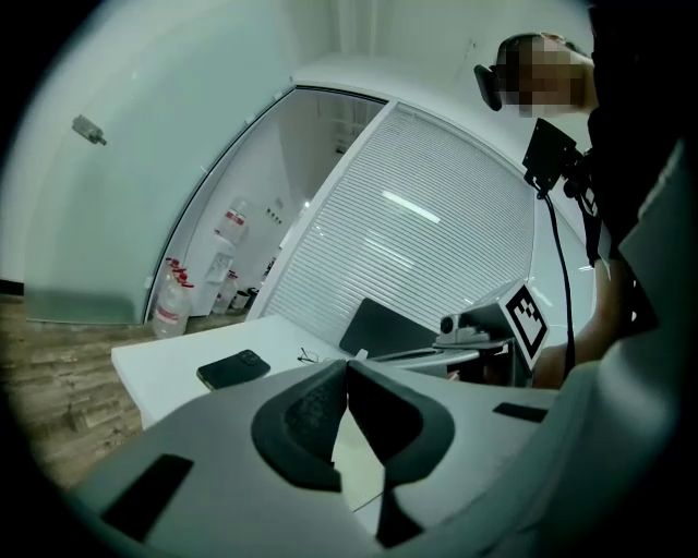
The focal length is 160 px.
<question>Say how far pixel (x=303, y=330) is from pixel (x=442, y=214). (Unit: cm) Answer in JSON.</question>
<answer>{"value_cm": 88.0}</answer>
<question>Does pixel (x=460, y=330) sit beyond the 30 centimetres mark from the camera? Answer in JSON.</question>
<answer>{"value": false}</answer>
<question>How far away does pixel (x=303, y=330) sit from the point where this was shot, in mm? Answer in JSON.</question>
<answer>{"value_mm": 675}</answer>
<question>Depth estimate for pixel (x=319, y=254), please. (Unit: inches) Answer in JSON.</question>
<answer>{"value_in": 29.1}</answer>
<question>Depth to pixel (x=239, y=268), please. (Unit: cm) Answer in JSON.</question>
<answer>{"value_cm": 196.4}</answer>
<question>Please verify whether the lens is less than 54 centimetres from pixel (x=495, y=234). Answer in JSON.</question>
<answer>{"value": false}</answer>
